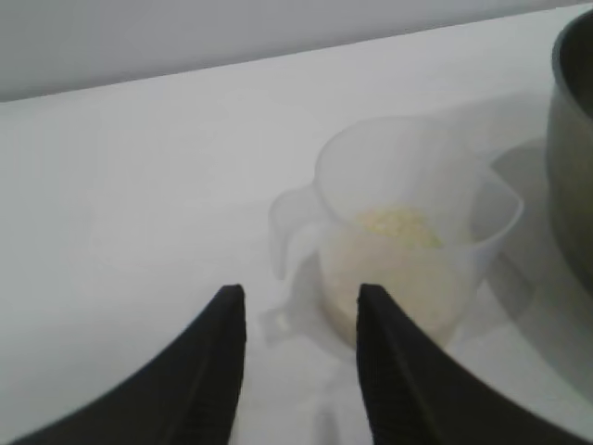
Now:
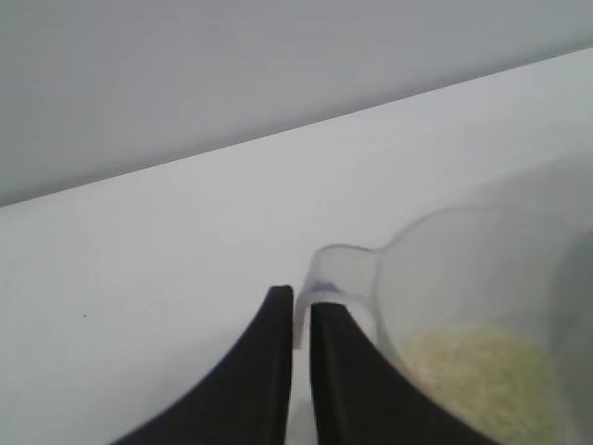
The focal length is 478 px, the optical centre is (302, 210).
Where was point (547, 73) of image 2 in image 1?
[525, 25]
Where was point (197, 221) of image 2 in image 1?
[221, 116]
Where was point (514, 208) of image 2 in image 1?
[470, 126]
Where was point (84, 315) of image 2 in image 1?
[137, 172]
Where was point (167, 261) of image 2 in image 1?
[197, 142]
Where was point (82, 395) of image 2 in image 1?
[140, 219]
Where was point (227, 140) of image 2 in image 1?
[245, 57]
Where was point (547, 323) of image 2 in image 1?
[473, 200]
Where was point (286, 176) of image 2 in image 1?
[293, 89]
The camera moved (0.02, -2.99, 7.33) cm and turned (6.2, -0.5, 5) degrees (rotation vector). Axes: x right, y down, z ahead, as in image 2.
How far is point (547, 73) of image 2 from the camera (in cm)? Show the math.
In image 1: (525, 25)
Lens distortion: small
Corrected for the turn = (525, 25) rotated by (-6.2, 0.5, -5) degrees = (508, 64)
Disparity in x = 508 - 547 = -39 px
Pixels from centre = 508 - 302 = 206 px
Depth = (focal length × move right - pixels from centre × move ahead) / disparity = (478 × 0.02 - 206 × 7.33) / (-39) = (9.56 - 1509.98) / (-39) = -1500.42 / (-39) = 38.5 cm
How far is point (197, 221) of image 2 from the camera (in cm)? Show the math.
In image 1: (221, 116)
Lens distortion: small
Corrected for the turn = (221, 116) rotated by (-6.2, 0.5, -5) degrees = (221, 176)
Disparity in y = 176 - 221 = -45 px
Pixels from centre = 176 - 210 = -34 px
Depth = (focal length × move down - pixels from centre × move ahead) / disparity = (478 × (-2.99) - (-34) × 7.33) / (-45) = (-1429.22 - (-249.22)) / (-45) = -1180 / (-45) = 26.2 cm
